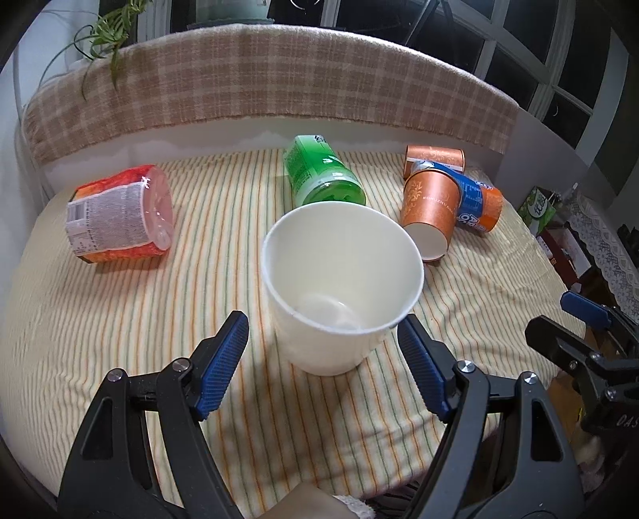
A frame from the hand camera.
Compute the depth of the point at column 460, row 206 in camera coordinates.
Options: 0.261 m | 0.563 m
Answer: 0.261 m
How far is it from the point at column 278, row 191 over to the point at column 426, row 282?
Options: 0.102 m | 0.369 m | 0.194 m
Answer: 0.194 m
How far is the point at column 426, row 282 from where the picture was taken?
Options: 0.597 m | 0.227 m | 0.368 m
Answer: 0.227 m
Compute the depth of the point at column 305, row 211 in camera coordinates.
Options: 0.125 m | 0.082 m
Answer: 0.125 m
